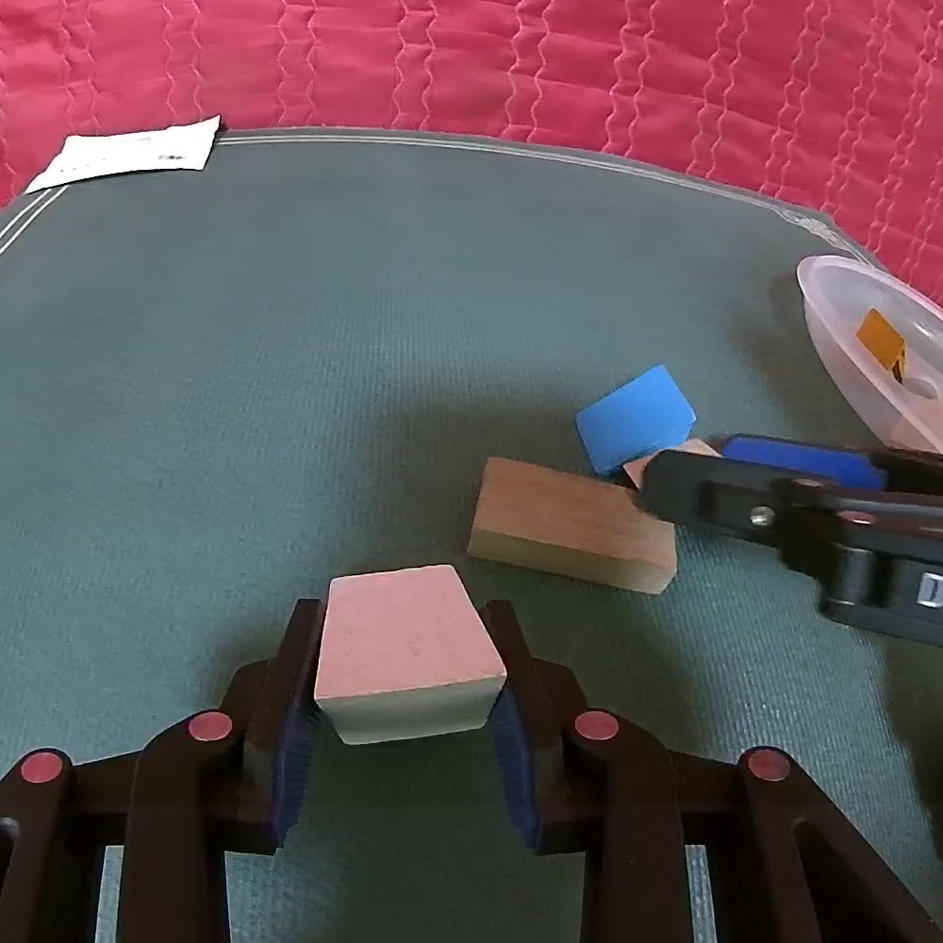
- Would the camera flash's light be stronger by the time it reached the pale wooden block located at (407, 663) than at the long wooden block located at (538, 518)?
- yes
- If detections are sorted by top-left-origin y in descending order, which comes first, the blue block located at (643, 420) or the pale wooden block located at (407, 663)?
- the pale wooden block
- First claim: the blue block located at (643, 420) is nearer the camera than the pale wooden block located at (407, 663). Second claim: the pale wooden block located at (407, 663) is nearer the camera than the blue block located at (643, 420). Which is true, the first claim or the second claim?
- the second claim
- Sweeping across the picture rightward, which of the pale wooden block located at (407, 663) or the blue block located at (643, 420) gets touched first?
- the pale wooden block
